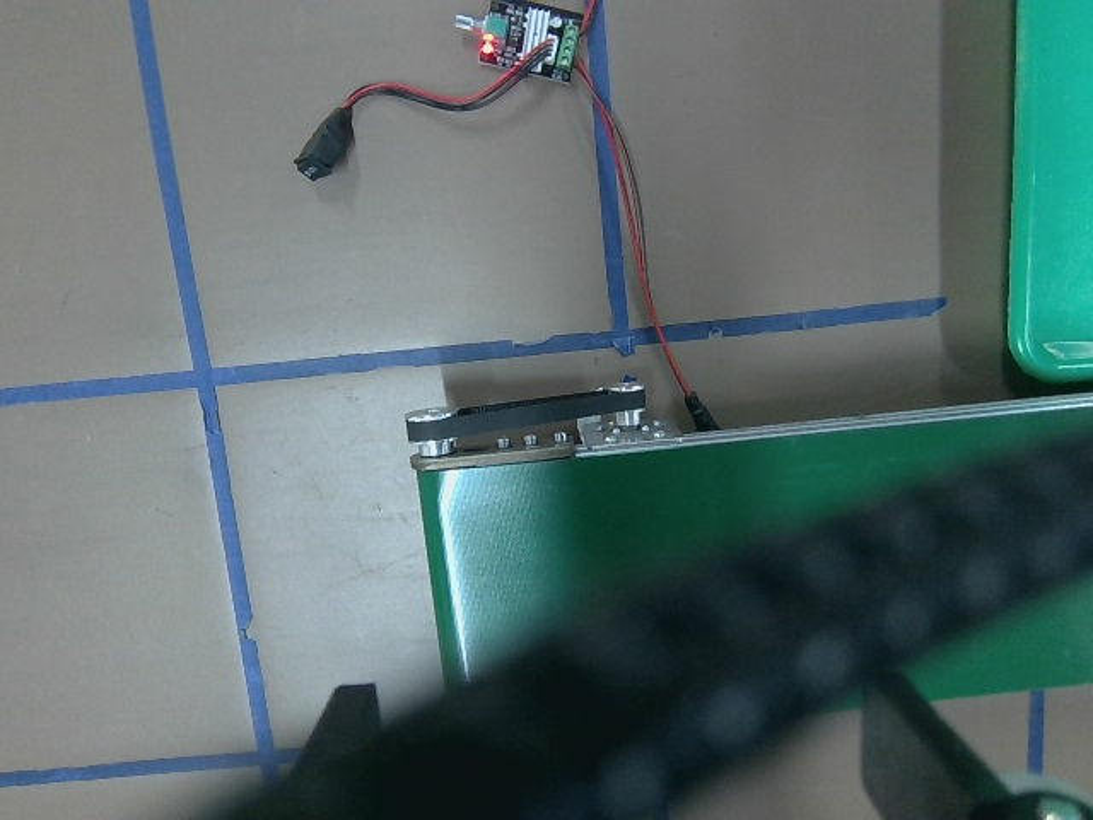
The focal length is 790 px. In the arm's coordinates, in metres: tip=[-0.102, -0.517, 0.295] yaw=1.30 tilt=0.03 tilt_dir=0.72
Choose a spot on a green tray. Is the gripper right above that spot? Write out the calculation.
Green tray: pixel (1052, 163)
Going straight down, the gripper lands at: (569, 470)
Gap right in the picture ≈ 0.270 m
Gap up in the picture ≈ 0.154 m
Picture right, in the arm's axes = (cos(yaw), sin(yaw)) = (cos(1.30), sin(1.30)) = (0.267, 0.964)
Picture up, in the arm's axes = (-sin(yaw), cos(yaw)) = (-0.964, 0.267)
Move = gap right · picture right + gap up · picture up = 0.270 · (0.267, 0.964) + 0.154 · (-0.964, 0.267) = (-0.076, 0.301) m
Target = tip + move = (-0.102, -0.517) + (-0.076, 0.301) = (-0.178, -0.216) m
Distance to move = √((-0.076)² + 0.301²) = 0.310 m
Lined up (within 0.02 m)? 0.310 ≥ 0.02, so no
